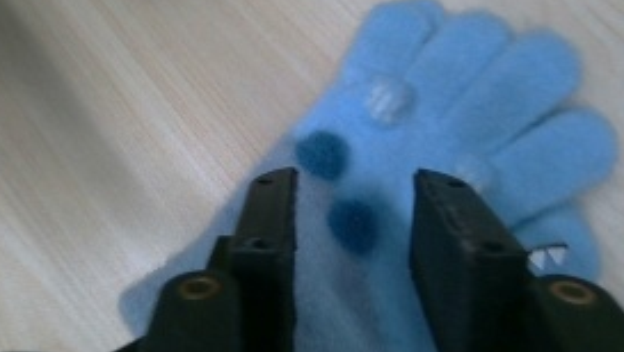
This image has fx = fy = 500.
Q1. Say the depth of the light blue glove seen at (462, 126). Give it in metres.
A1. 0.135 m.

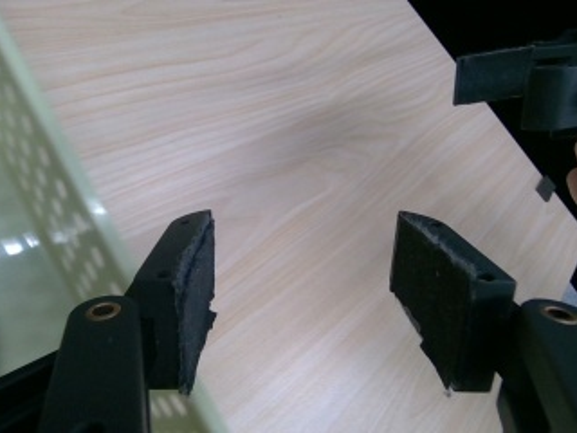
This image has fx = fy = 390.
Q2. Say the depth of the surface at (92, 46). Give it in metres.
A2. 0.257 m.

